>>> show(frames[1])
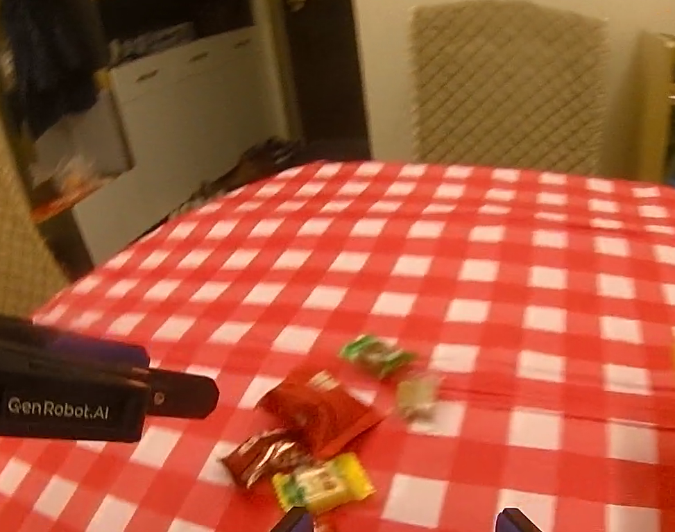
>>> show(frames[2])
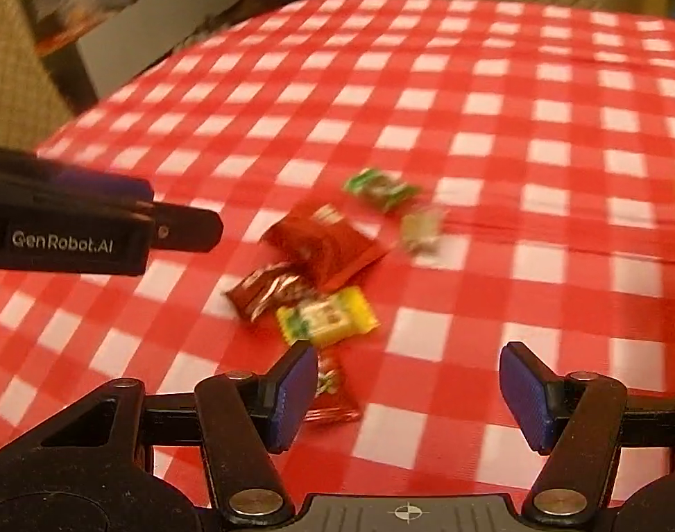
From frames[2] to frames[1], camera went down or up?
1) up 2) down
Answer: 1)
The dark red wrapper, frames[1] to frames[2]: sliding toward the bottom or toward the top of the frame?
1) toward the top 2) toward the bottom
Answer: 1)
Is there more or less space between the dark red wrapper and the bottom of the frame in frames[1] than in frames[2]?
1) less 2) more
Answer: 1)
